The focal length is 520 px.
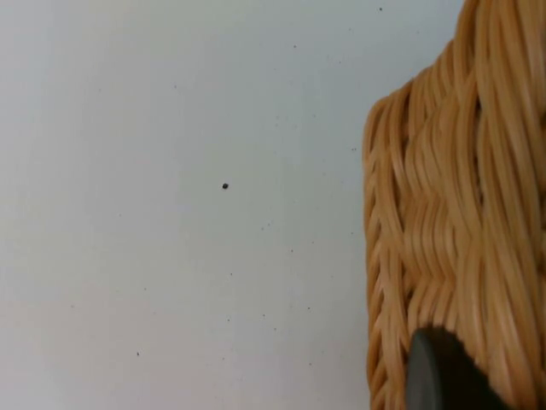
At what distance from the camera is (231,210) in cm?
20.7

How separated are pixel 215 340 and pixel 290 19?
0.13 meters

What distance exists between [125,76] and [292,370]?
13.1 centimetres

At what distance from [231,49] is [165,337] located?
115 mm

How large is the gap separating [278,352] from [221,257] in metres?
0.04

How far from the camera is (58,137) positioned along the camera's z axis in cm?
18.5

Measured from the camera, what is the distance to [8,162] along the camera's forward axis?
17.9 cm

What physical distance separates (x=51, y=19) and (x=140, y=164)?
0.06m

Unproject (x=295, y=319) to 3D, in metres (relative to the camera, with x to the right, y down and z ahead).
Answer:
(0.008, 0.043, 0.215)

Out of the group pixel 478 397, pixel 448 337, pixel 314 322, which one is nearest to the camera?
pixel 478 397

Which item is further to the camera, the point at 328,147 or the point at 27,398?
the point at 328,147

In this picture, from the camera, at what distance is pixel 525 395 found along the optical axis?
91mm

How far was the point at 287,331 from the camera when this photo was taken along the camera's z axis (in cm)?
21.3

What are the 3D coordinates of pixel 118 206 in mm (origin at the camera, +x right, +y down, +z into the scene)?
(-58, -3, 192)

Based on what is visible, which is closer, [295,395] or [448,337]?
[448,337]

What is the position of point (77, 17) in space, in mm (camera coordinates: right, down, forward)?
(-71, -70, 189)

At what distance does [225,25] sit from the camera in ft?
0.68

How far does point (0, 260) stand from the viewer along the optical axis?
177 mm

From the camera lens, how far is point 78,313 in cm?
18.6

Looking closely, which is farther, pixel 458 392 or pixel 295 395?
pixel 295 395

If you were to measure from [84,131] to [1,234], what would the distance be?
1.76 inches

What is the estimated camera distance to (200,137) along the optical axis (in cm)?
20.4

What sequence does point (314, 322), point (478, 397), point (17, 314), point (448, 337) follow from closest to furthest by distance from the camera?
point (478, 397)
point (448, 337)
point (17, 314)
point (314, 322)
